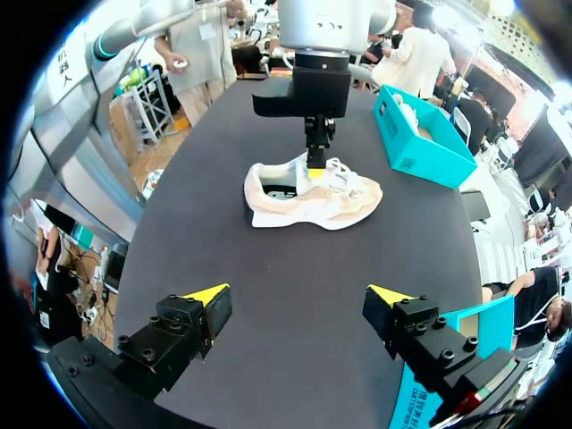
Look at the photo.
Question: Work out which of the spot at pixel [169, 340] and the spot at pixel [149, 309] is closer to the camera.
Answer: The spot at pixel [169, 340] is in front.

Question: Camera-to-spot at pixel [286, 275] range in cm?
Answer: Depth: 33.4 cm.

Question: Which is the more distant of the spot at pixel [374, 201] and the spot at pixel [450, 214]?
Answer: The spot at pixel [450, 214], I'd say.

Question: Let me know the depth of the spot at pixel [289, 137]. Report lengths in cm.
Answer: I'd say 50.7 cm.

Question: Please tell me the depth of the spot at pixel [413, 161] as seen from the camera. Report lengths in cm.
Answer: Close to 44.7 cm.

